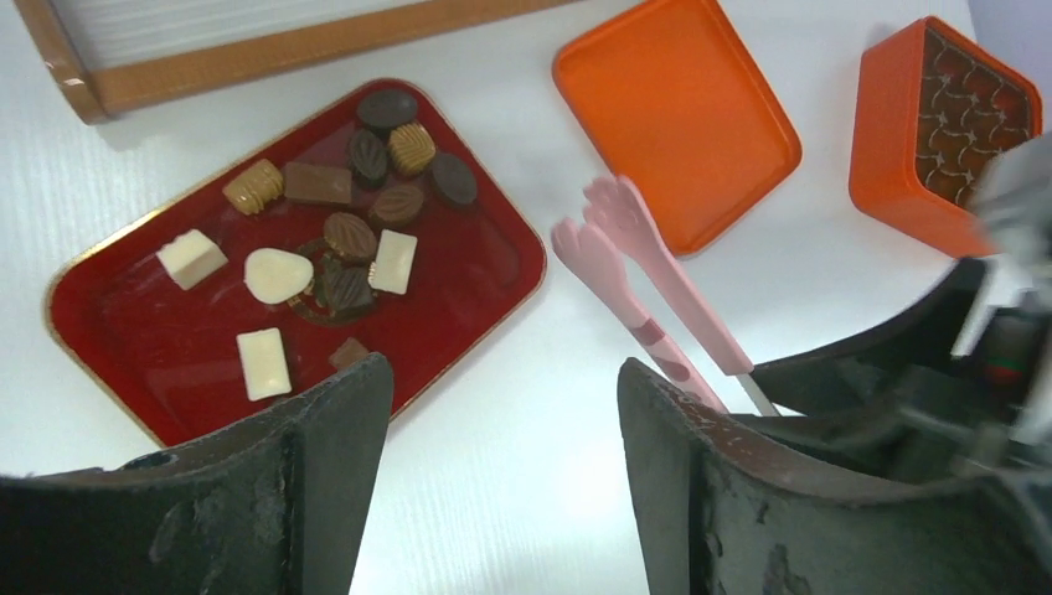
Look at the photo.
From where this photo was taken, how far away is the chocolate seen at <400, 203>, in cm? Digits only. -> 33.0
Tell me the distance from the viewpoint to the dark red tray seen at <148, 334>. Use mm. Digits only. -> 282
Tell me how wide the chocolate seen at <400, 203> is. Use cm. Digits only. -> 2.5
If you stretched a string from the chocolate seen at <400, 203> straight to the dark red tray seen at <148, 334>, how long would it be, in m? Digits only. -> 0.153
